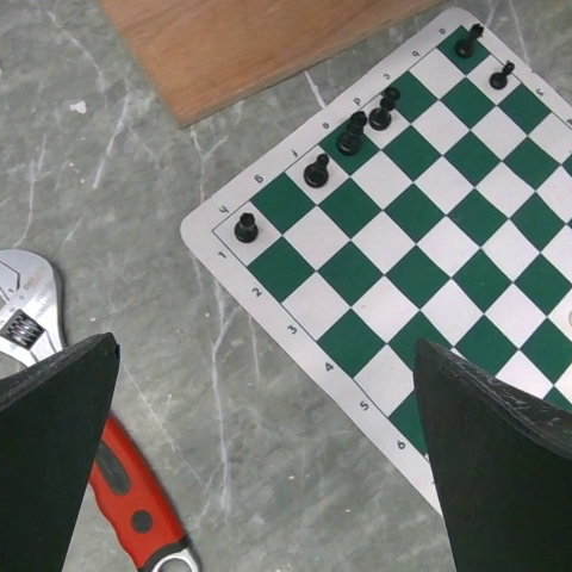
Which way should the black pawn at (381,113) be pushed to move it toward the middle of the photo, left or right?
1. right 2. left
2
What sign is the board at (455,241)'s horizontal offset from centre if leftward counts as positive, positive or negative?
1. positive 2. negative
2
